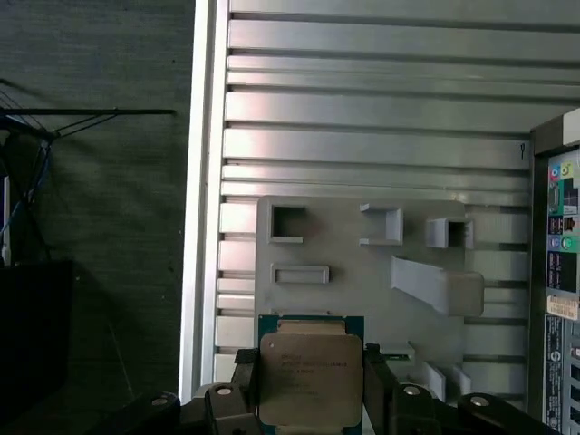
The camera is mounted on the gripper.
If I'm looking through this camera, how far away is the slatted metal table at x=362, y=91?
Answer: Around 386mm
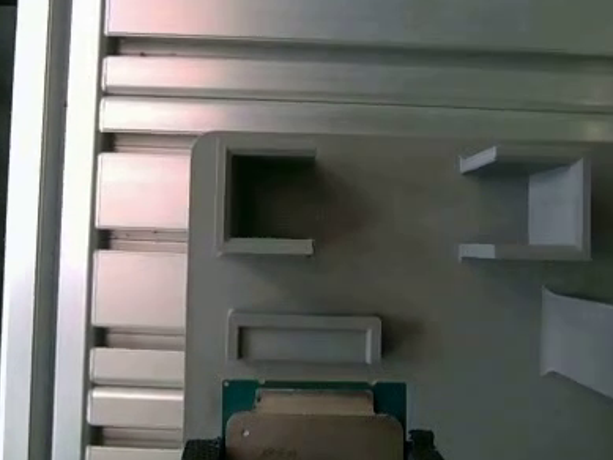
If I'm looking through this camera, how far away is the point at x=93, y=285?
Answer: Around 252mm
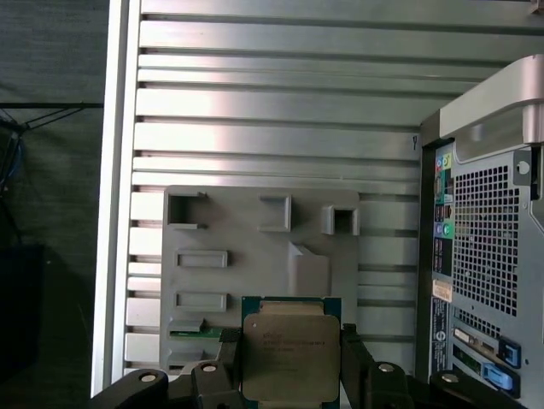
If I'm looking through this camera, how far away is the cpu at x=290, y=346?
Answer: Around 148mm
